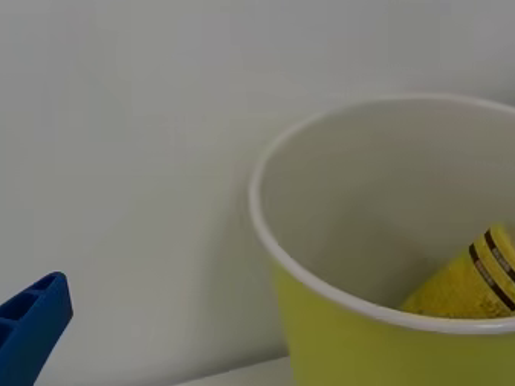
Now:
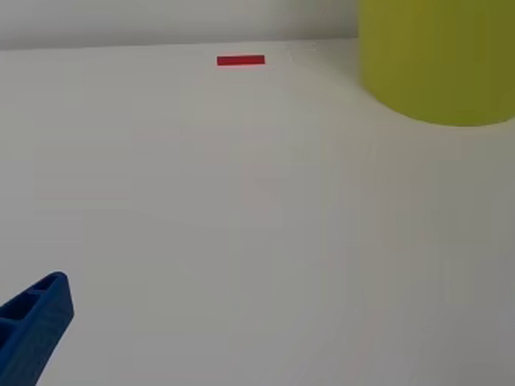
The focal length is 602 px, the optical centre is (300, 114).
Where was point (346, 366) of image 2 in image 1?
out of view
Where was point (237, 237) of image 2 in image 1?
out of view
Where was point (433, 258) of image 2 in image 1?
out of view
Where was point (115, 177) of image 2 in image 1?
out of view
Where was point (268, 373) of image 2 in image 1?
out of view
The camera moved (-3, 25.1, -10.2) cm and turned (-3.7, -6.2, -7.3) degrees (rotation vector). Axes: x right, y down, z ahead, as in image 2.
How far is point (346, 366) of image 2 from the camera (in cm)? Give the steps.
Same point in image 1: out of view, so can't triangulate
Depth by eye ≈ 29.7 cm
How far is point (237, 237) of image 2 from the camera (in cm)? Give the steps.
Same point in image 1: out of view, so can't triangulate
Depth by eye ≈ 37.5 cm
